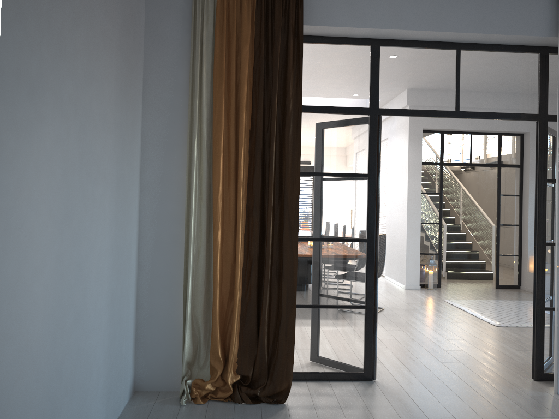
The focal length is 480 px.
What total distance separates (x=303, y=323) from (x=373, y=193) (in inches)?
45.6

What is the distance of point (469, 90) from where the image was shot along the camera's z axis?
389 cm

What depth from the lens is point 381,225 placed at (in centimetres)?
971

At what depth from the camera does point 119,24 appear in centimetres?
287

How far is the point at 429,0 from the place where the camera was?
3.65 meters

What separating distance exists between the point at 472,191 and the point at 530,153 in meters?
5.29

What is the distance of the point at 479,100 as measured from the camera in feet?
12.8

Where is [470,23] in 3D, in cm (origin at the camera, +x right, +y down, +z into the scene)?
(145, -131, 367)

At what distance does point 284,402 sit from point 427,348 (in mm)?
1976

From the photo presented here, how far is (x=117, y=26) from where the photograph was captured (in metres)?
2.82

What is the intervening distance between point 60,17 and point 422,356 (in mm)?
3982

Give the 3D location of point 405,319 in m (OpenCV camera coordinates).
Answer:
(1.54, 1.50, 5.88)

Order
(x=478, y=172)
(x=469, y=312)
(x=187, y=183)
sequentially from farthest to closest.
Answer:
(x=478, y=172)
(x=469, y=312)
(x=187, y=183)

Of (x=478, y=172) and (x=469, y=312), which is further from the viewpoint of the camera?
(x=478, y=172)

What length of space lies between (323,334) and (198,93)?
207cm

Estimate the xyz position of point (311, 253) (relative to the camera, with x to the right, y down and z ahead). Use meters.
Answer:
(0.25, 0.44, 3.79)

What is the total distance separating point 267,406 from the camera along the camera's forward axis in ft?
10.8

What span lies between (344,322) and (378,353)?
0.96 meters

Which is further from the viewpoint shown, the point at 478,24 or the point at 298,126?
the point at 478,24

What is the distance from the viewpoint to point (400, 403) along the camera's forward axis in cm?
337

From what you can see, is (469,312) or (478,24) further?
(469,312)

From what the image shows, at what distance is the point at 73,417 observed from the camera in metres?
2.25

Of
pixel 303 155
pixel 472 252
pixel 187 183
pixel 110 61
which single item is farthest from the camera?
pixel 472 252
